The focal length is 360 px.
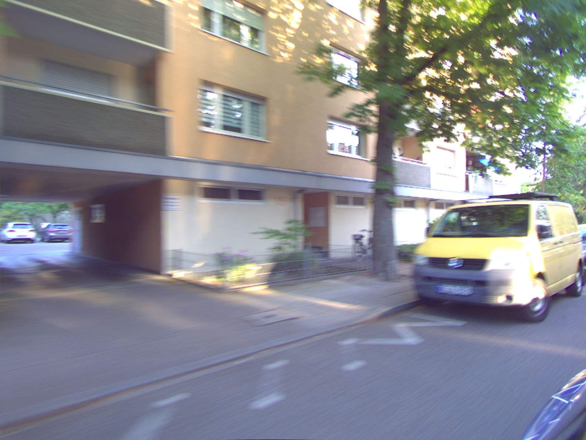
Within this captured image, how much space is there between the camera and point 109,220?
1316cm

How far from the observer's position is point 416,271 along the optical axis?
654cm

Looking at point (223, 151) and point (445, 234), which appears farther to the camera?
point (223, 151)

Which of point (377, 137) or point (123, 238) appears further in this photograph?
point (123, 238)

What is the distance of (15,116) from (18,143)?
0.65m

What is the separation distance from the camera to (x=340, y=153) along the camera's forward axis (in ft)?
46.2

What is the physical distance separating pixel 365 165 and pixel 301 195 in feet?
9.45

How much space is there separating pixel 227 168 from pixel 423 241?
5.41m

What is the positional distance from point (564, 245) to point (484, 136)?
8.29 m

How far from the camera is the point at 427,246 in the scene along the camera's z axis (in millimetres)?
6601

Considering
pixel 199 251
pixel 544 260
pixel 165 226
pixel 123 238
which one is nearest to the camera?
pixel 544 260

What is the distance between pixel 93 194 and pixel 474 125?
14.5m

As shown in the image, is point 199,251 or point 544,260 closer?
point 544,260

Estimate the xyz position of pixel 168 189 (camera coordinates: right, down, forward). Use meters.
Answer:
(-3.31, -0.79, 9.48)

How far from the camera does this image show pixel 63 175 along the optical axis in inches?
354

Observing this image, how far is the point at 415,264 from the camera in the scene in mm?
6665

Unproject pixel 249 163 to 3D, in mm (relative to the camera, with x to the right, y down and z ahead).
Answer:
(-1357, -1680, 11149)

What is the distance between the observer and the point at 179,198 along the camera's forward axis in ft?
31.8

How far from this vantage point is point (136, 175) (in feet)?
30.2

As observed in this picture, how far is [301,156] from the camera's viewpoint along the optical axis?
12.7 m

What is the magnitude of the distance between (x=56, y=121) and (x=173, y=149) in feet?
9.20

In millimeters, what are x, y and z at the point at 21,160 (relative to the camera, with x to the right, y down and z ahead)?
(-5214, -1092, 6670)

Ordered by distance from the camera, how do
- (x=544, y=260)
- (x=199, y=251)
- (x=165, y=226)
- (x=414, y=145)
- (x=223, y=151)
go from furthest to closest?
1. (x=414, y=145)
2. (x=223, y=151)
3. (x=165, y=226)
4. (x=199, y=251)
5. (x=544, y=260)
